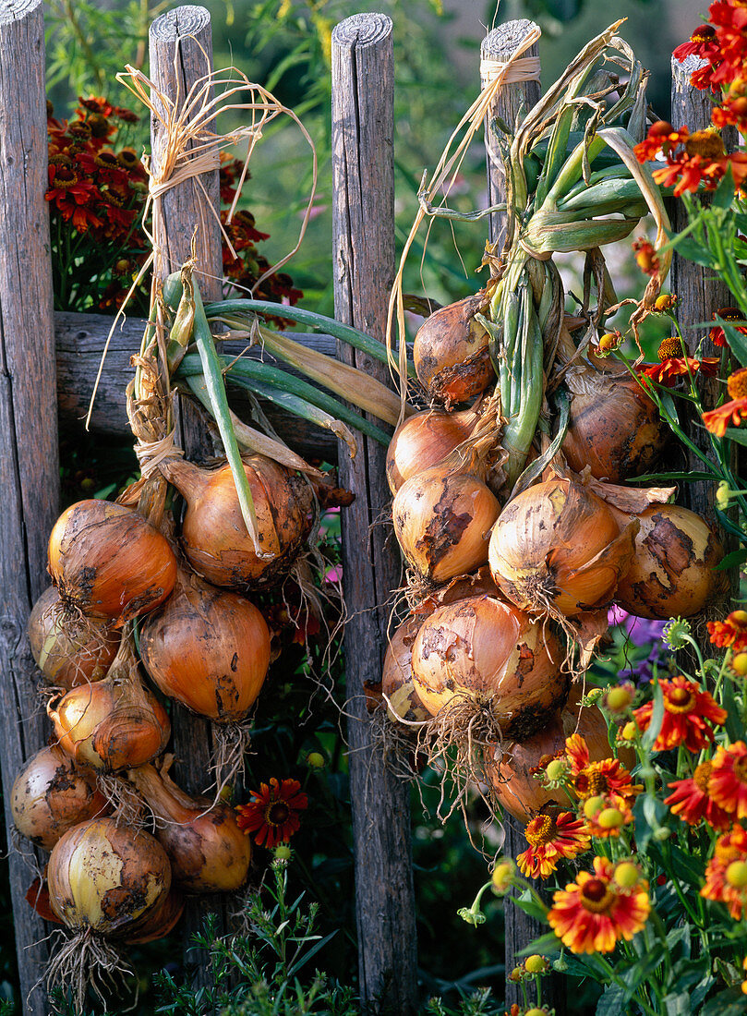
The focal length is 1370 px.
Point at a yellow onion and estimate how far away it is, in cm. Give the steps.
Location: (208, 650)
Edge pixels: (179, 571), (242, 718)
Size in pixels = sqrt((242 - 179)**2 + (718 - 571)**2) = 160 px
True size ~ 10.1 cm
Distance = focal length * true size / size in pixels = 1370 * 10.1 / 160 = 86.5 cm
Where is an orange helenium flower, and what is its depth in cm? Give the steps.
Location: (598, 911)
Edge pixels: (552, 927), (647, 892)
Size in pixels = sqrt((647 - 552)**2 + (927 - 892)**2) = 101 px
True size ~ 4.7 cm
Distance = focal length * true size / size in pixels = 1370 * 4.7 / 101 = 63.8 cm
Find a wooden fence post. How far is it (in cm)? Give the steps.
Location: (508, 111)
Edge pixels: (501, 26), (523, 999)
Size in pixels = sqrt((523 - 501)**2 + (999 - 26)**2) = 973 px
True size ~ 62.2 cm
Distance = focal length * true size / size in pixels = 1370 * 62.2 / 973 = 87.6 cm
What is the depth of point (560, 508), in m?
0.759
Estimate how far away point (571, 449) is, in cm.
81.8
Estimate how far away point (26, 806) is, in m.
0.908
